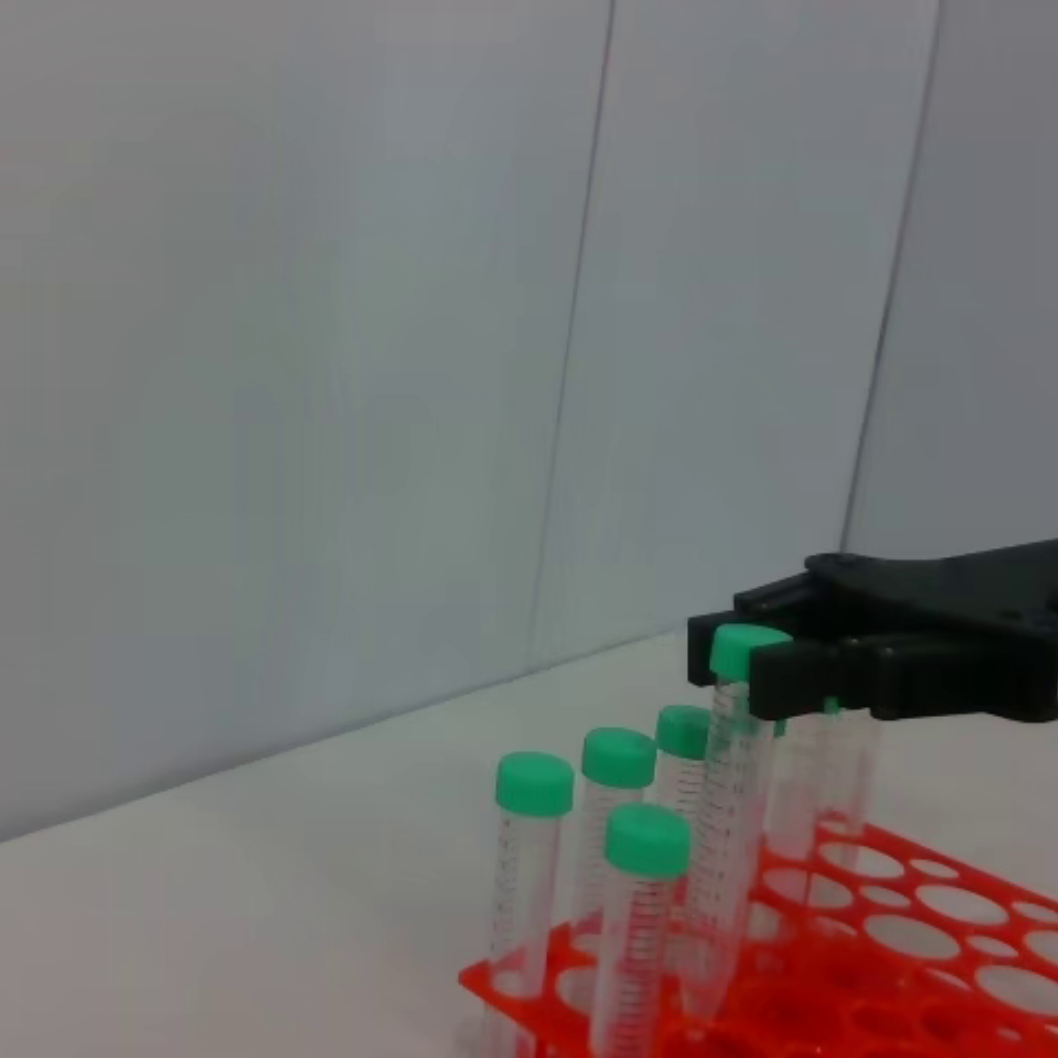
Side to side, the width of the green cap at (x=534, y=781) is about 20 millimeters.
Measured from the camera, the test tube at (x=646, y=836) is 332 millimeters away.
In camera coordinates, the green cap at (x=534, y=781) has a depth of 358 millimeters.
